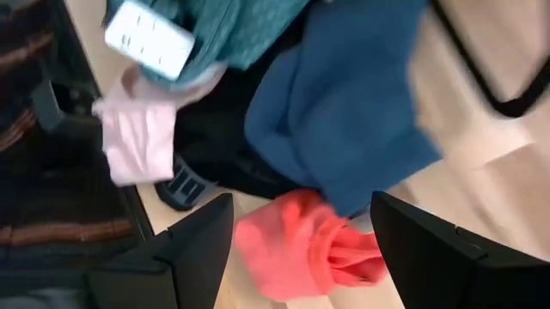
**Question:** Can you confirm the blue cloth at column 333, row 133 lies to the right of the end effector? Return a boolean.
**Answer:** True

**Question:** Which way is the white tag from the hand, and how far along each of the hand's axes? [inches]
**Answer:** left 4.1, up 2.6, forward 4.5

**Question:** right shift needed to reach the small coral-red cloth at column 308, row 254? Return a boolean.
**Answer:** True

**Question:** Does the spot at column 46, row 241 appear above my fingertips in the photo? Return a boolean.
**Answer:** False

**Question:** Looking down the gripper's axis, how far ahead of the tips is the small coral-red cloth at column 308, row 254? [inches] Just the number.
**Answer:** 2.5

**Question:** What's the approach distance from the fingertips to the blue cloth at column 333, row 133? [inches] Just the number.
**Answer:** 3.1

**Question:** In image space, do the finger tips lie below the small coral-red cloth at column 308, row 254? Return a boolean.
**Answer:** False

